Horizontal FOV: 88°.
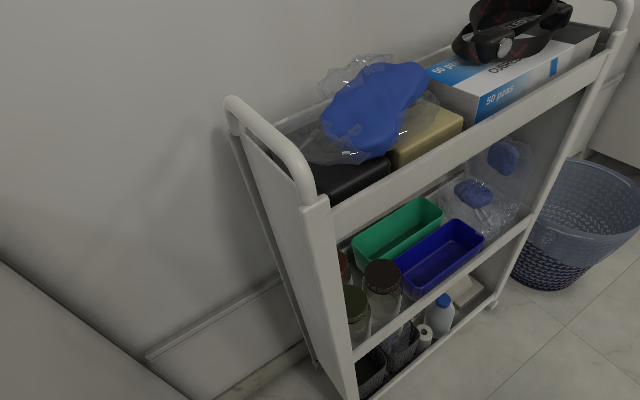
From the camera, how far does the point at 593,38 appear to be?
0.46m

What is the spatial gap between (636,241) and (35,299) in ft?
5.04

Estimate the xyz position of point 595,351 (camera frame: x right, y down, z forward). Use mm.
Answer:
(723, 397, 867)

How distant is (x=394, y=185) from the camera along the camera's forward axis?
34.2cm

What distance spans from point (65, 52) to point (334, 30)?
310 mm

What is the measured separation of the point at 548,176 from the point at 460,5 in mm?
350

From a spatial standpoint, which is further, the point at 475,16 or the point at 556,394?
the point at 556,394

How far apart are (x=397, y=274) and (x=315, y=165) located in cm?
29.8

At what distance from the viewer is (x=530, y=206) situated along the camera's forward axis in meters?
0.71

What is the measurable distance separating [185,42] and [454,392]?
95.4 cm

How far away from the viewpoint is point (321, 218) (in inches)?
11.83

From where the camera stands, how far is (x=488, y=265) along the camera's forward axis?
0.91 metres

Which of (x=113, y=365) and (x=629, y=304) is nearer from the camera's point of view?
(x=113, y=365)

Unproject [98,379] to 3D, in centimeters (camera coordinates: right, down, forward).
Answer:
(-29.3, 23.7, 43.7)

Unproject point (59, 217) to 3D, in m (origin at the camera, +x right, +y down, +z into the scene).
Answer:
(-0.311, 0.021, 0.395)

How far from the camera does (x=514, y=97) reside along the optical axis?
40.9cm

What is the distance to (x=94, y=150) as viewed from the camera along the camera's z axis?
1.231 feet

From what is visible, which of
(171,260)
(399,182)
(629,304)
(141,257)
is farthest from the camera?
(629,304)

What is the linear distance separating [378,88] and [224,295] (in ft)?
1.56

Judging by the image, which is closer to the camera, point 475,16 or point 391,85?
point 391,85

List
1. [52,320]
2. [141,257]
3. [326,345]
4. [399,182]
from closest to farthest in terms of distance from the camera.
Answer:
1. [399,182]
2. [52,320]
3. [141,257]
4. [326,345]

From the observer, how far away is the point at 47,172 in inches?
14.27

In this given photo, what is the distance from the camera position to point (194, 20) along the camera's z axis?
1.175 ft
